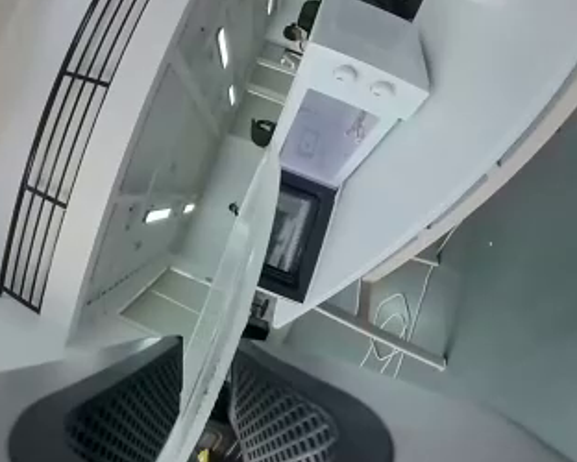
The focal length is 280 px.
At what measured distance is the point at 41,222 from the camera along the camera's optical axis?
1.880 m

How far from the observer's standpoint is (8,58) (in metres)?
1.509

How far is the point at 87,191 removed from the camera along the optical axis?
6.515 feet

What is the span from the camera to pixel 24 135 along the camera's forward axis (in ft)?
5.629

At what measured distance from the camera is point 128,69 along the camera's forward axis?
194.5 cm

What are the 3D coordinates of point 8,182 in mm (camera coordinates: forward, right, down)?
(1715, -2537, -430)

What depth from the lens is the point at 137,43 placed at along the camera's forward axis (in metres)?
1.934

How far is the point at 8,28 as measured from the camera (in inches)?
56.28

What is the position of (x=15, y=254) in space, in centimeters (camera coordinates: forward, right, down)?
(183.3, -252.6, 27.3)

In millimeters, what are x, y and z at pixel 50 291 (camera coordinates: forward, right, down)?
(1993, -2186, 624)

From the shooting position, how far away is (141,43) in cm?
194.3

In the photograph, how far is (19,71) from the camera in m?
1.589

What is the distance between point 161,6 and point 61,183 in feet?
6.336

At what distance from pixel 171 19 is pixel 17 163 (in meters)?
1.997
